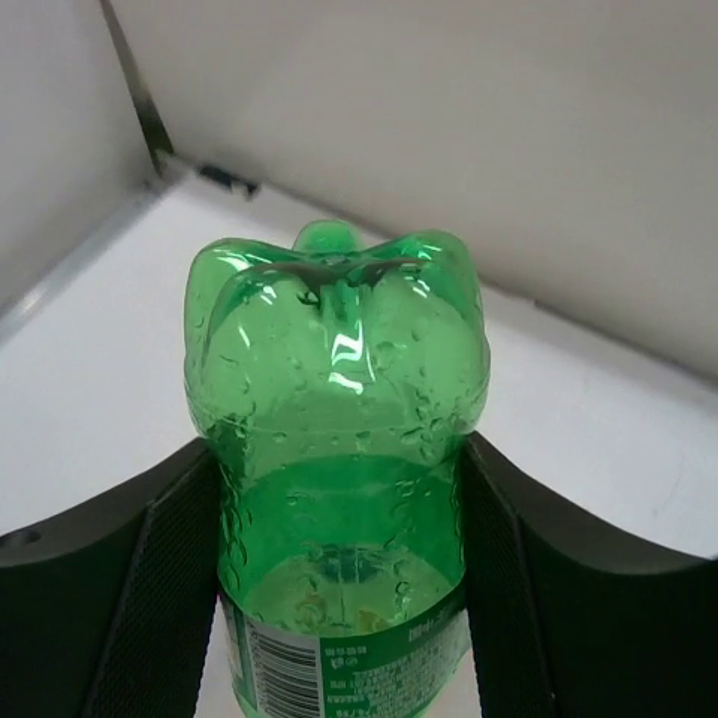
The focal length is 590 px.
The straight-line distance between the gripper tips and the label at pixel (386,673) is 2.2 in.
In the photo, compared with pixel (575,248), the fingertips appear lower.
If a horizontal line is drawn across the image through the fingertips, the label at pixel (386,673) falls below it.
